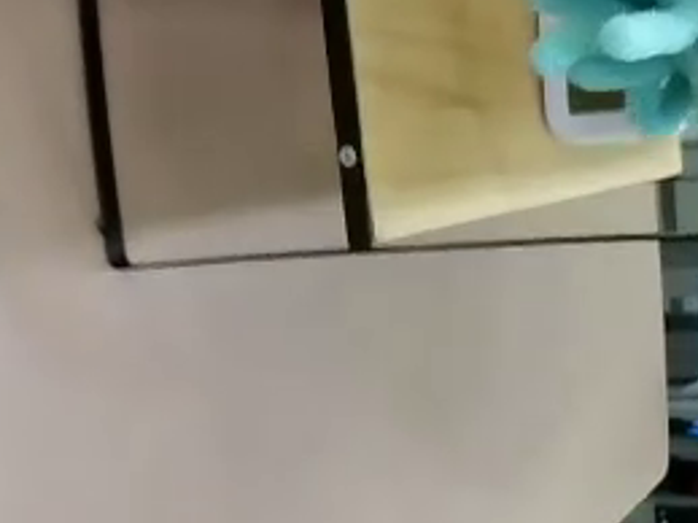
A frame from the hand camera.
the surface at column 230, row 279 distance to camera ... 56.1 cm
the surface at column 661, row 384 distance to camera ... 125.2 cm
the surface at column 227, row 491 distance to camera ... 54.5 cm
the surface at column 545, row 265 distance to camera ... 93.0 cm
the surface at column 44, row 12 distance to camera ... 45.3 cm
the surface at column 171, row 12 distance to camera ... 51.6 cm
